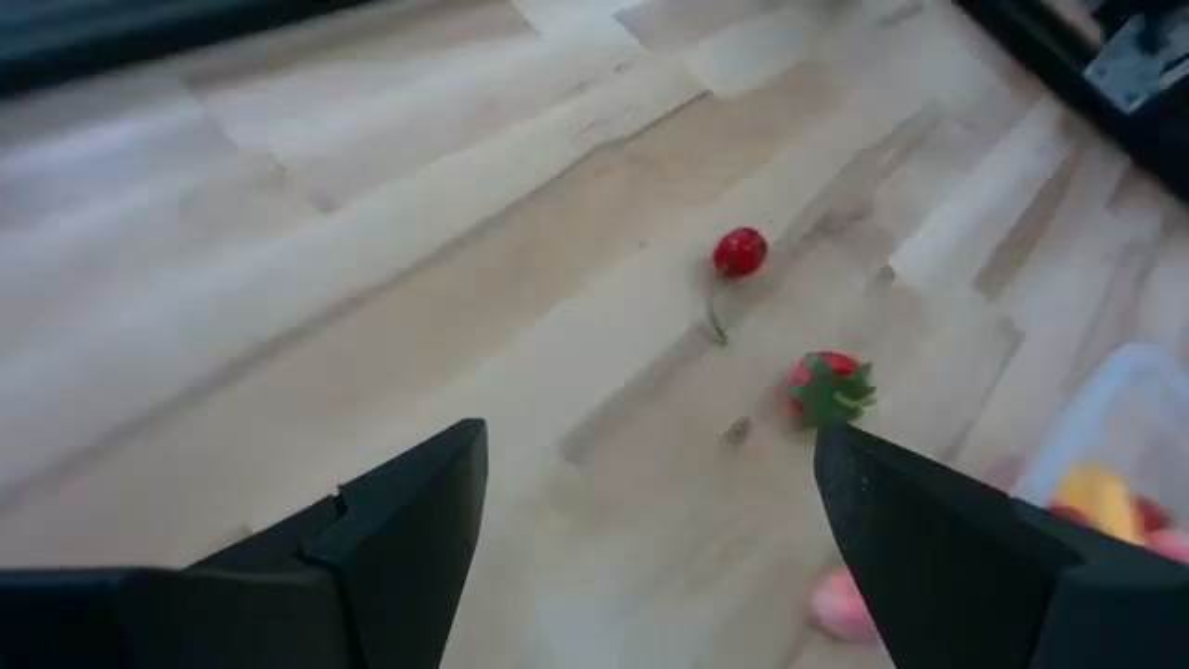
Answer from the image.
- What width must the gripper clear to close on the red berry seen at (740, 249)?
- Close to 2.6 centimetres.
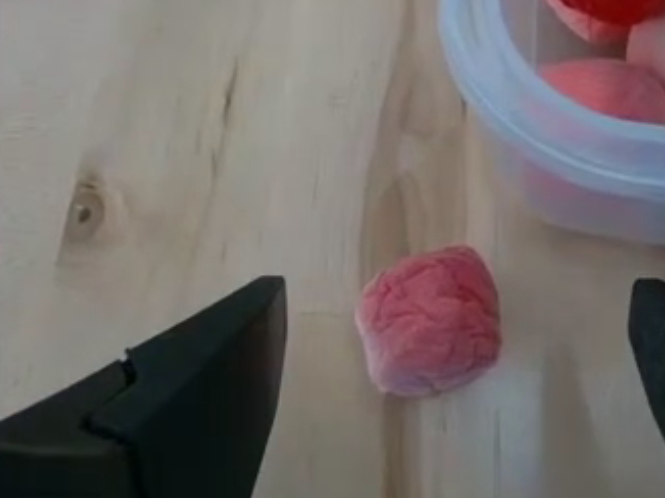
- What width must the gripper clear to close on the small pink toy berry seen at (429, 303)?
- Close to 2.5 centimetres.
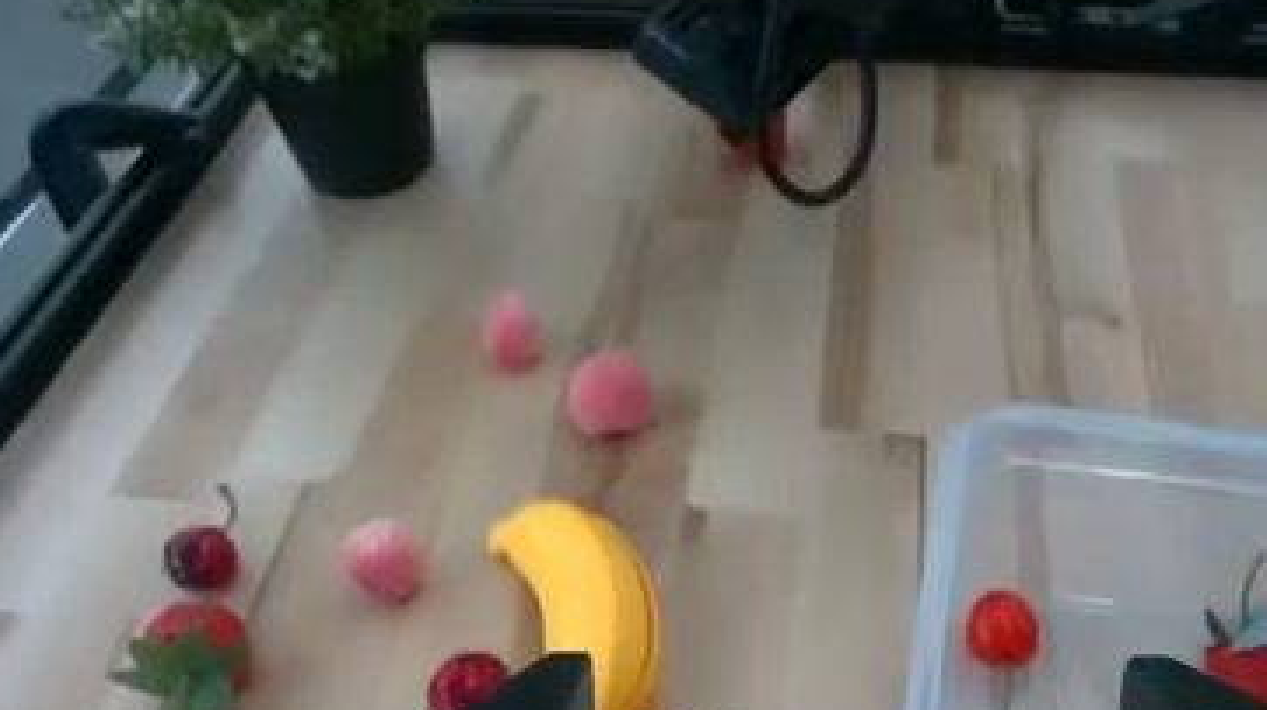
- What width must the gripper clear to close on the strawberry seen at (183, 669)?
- Close to 3.4 centimetres.
